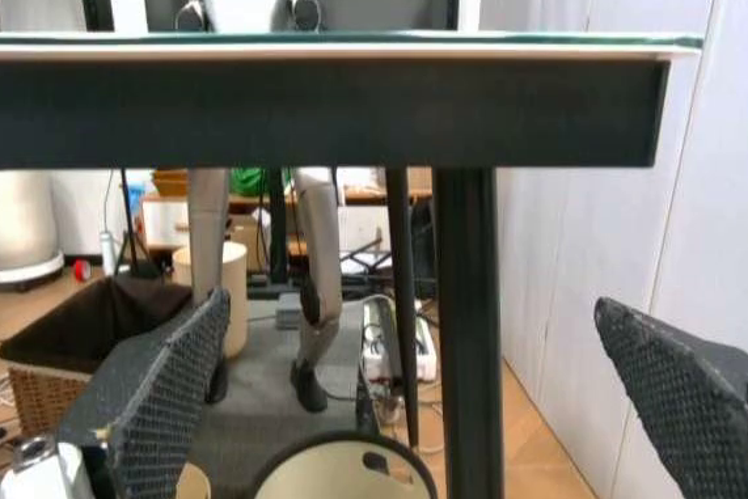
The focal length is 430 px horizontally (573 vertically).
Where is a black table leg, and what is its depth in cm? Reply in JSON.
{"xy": [473, 375], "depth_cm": 32.6}
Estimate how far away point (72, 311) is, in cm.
117.1
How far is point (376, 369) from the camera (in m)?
1.542
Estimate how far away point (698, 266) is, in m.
0.822
